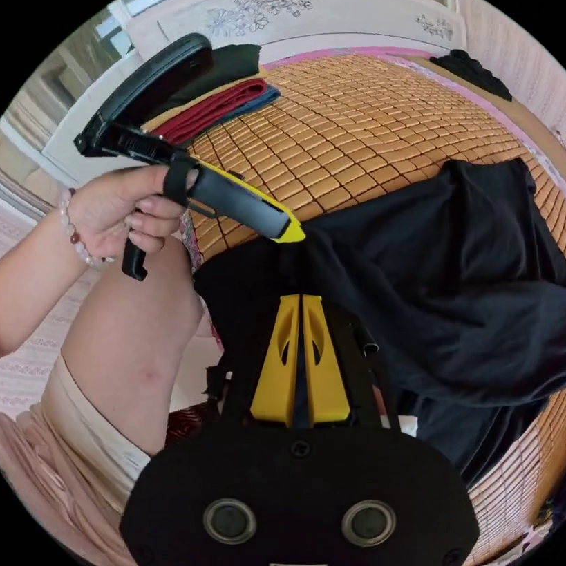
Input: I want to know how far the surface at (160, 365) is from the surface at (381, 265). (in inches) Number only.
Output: 12.1
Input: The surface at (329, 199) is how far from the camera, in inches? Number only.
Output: 8.6
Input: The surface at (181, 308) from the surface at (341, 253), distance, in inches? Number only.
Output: 9.0
